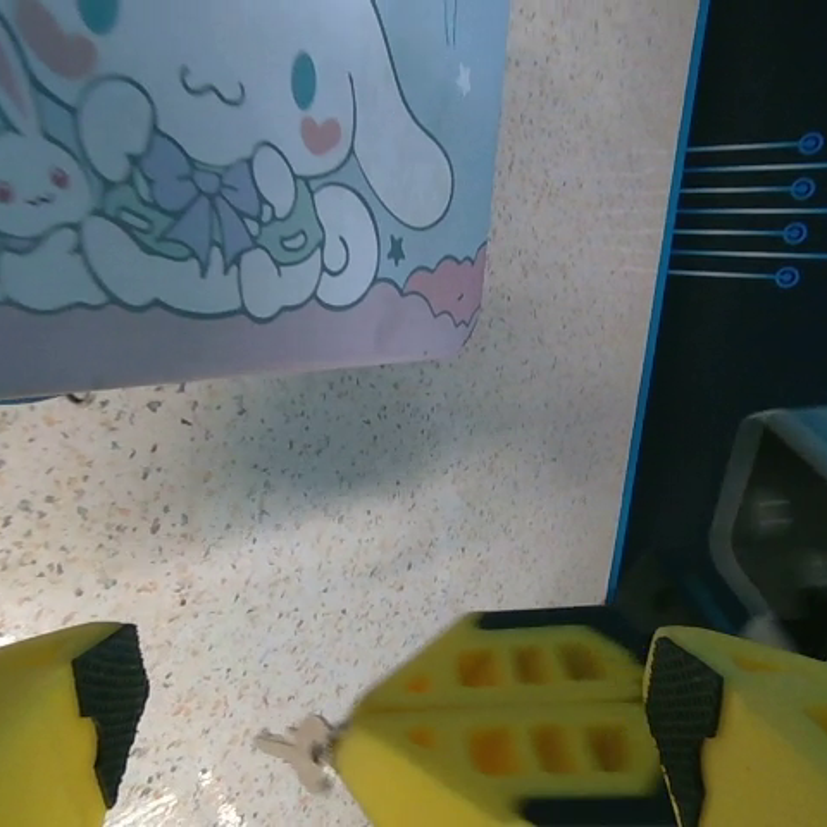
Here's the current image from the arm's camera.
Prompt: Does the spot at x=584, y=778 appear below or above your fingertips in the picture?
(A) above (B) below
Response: (B)

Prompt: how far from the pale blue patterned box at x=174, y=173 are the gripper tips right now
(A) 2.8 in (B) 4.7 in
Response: (A)

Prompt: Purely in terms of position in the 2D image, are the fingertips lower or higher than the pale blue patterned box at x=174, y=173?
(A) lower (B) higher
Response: (A)

